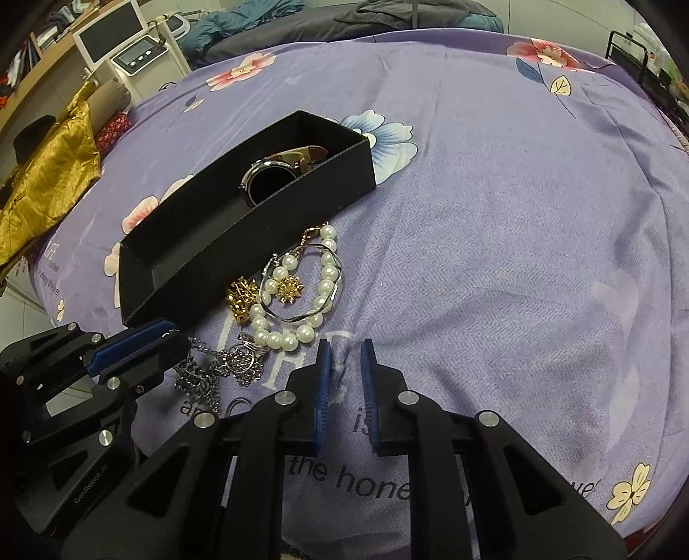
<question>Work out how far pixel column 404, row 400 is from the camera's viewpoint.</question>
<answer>~0.07 m.</answer>
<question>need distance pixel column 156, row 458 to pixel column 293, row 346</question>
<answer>~0.10 m.</answer>
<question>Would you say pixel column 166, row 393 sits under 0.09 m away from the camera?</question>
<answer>Nope.</answer>
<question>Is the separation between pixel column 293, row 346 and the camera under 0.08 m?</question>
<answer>Nope.</answer>
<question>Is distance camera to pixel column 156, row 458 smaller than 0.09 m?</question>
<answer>Yep.</answer>
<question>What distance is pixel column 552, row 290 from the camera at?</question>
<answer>~0.11 m.</answer>
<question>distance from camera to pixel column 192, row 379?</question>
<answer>~0.14 m.</answer>
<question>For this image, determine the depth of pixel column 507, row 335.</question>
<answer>~0.11 m.</answer>
